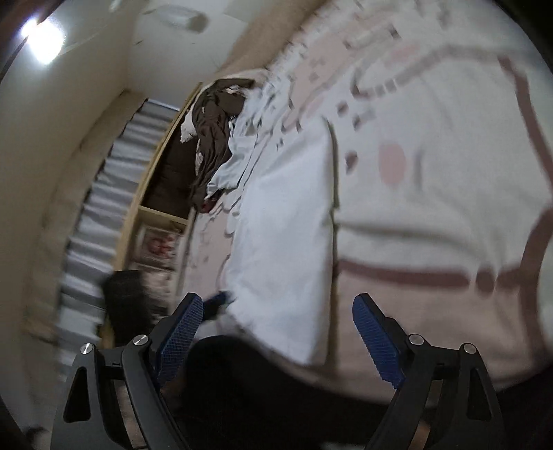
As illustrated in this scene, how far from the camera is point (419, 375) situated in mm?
47

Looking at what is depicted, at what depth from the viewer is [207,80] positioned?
1.120 meters

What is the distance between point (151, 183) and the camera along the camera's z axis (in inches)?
33.09

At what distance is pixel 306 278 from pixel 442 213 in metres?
0.117

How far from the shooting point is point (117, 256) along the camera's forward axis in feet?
2.179

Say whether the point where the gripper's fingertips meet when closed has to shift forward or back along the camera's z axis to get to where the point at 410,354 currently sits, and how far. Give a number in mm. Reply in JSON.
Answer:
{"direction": "back", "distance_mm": 71}

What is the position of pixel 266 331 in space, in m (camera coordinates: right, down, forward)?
(-0.011, 0.090, 0.192)

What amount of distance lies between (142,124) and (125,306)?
1502mm

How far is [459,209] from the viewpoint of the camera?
0.263 feet

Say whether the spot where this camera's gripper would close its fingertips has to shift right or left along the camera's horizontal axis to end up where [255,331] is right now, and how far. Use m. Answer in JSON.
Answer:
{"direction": "left", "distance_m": 0.025}

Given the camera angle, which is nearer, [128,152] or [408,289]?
[408,289]

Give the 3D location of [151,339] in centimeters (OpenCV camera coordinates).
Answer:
(-5.1, 4.1, 6.7)

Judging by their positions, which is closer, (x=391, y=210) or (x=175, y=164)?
(x=391, y=210)

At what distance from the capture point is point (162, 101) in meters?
1.246

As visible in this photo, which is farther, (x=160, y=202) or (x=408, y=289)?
(x=160, y=202)

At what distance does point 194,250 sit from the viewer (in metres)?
0.701

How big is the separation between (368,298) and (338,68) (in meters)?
0.343

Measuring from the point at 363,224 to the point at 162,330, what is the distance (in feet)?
0.457

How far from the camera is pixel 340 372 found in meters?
0.128

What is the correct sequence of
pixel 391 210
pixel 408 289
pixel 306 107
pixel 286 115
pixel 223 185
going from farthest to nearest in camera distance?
pixel 223 185 → pixel 286 115 → pixel 306 107 → pixel 391 210 → pixel 408 289

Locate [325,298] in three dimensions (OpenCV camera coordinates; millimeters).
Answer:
(35, 47, 156)

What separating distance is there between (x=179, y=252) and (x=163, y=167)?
1.399 feet

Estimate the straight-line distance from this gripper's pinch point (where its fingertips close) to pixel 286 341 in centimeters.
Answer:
6.4

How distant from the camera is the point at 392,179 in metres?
0.131

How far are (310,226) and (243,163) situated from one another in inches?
16.84

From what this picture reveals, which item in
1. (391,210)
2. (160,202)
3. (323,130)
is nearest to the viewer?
(391,210)

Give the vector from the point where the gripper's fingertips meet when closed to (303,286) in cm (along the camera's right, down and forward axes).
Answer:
(2.0, 0.4, 4.5)
